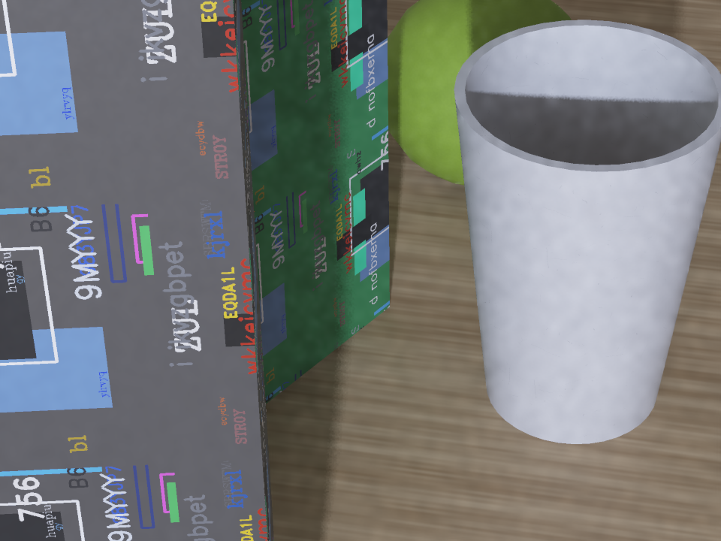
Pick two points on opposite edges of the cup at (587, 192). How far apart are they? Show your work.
Physical size ≈ 12.5 cm
Edge pixels: (587, 19), (587, 442)
Apparent size = 442 - 19 = 423 px
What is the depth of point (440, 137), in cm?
66.3
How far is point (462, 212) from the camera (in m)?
0.687
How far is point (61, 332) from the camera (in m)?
0.374
